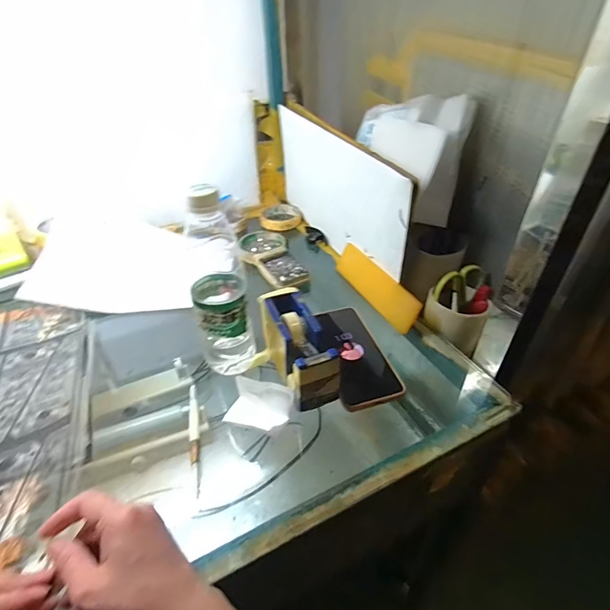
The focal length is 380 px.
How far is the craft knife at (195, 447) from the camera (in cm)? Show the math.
Edge pixels: (193, 383), (196, 498)
Real size parallel to the image plane ≈ 12.0 cm
Size in pixels = √((196 − 193)² + (498 − 383)²) = 115 px
Distance from the camera = focal length × real size / size in pixels = 380 × 12.0 / 115 = 39.7 cm
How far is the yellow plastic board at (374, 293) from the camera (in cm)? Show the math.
Edge pixels: (339, 255), (415, 323)
Real size parallel to the image plane ≈ 15.2 cm
Size in pixels = √((415 − 339)² + (323 − 255)²) = 102 px
Distance from the camera = focal length × real size / size in pixels = 380 × 15.2 / 102 = 56.6 cm
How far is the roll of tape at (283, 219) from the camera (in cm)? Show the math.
Edge pixels: (260, 224), (302, 213)
Real size parallel to the image plane ≈ 9.1 cm
Size in pixels = √((302 − 260)² + (224 − 213)²) = 43 px
Distance from the camera = focal length × real size / size in pixels = 380 × 9.1 / 43 = 80.4 cm
